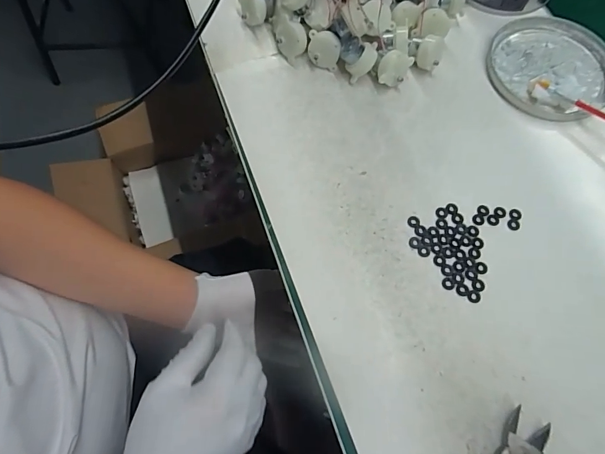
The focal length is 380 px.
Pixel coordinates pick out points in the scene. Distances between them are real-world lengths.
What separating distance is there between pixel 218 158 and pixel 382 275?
2.648 ft

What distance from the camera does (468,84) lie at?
1.272 ft

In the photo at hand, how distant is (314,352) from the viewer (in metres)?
0.293

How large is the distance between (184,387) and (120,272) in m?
0.152

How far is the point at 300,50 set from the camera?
38.2cm

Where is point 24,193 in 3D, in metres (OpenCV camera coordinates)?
(-0.257, -0.031, 0.356)

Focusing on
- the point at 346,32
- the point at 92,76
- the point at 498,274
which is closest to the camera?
the point at 498,274

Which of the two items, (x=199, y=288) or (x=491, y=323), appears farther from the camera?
(x=199, y=288)

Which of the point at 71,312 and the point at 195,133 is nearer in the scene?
the point at 71,312

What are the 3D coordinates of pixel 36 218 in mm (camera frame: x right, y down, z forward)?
(-249, -8, 360)

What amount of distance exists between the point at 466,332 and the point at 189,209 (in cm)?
85.6

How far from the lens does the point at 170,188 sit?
1061 mm

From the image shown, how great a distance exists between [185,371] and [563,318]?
12.21 inches

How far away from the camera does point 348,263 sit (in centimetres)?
31.7

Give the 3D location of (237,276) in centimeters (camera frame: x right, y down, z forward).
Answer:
(-6.9, 5.3, 40.7)

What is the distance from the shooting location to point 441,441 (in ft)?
0.879

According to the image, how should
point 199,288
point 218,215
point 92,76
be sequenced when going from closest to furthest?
1. point 199,288
2. point 218,215
3. point 92,76

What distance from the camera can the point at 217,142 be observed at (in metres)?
1.069

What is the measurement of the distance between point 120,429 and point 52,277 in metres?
0.155

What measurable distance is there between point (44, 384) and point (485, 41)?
51.9 centimetres

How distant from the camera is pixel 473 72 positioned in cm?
39.2

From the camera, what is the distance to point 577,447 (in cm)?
26.7

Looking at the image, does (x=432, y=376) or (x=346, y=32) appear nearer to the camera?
(x=432, y=376)
